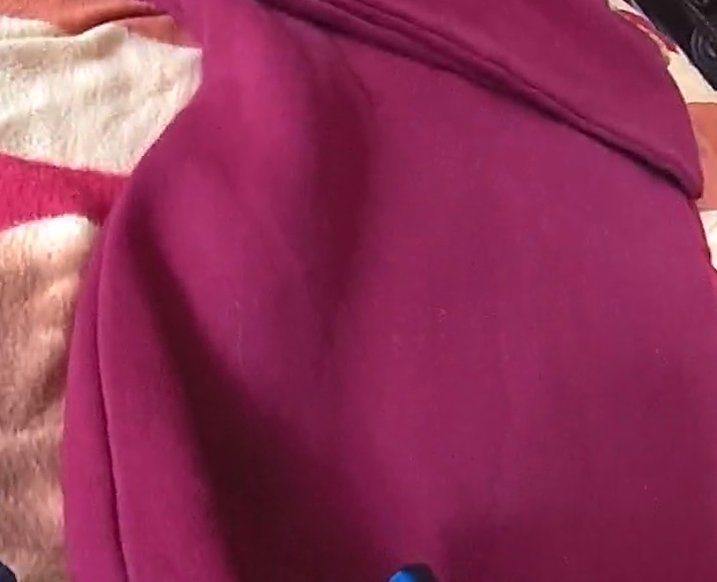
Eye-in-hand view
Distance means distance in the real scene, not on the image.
1. Say how far the spot at x=142, y=532 is from the spot at x=83, y=227. Reply in plain English.
The distance from the spot at x=142, y=532 to the spot at x=83, y=227 is 0.088 metres.
2. How far is the spot at x=489, y=164 away from the spot at x=266, y=234? Reply in plain English.
The vector from the spot at x=489, y=164 to the spot at x=266, y=234 has a length of 0.141 metres.
3. What is the distance between the camera and the spot at x=87, y=351? Reply in plain English.
From the viewpoint of this photo, the spot at x=87, y=351 is 0.130 metres away.
4. Which is closer to the camera if you compare the spot at x=83, y=227 and the spot at x=489, y=164? Reply in plain English.
Between the spot at x=489, y=164 and the spot at x=83, y=227, the nearer to the camera turns out to be the spot at x=83, y=227.
5. Estimate depth: the spot at x=278, y=14. Reply in plain English.
The distance between the lens and the spot at x=278, y=14 is 0.256 metres.
6. Please estimate how far the spot at x=278, y=14 lies from the spot at x=659, y=135. Reply in plain English.
As the crow flies, the spot at x=278, y=14 to the spot at x=659, y=135 is 0.264 metres.
